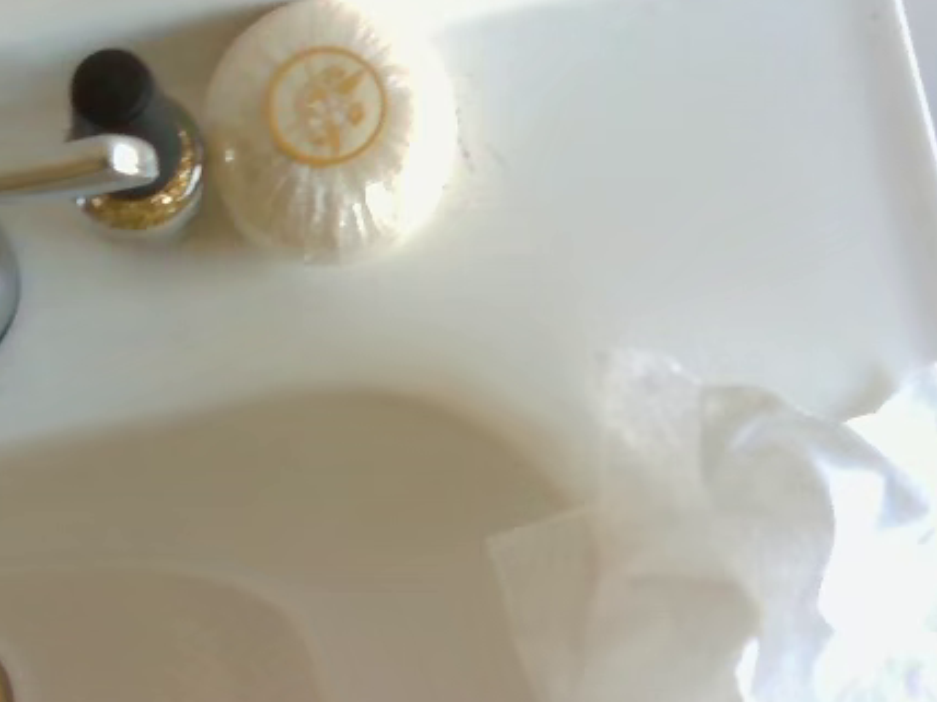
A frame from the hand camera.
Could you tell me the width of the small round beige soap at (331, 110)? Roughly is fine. 6cm
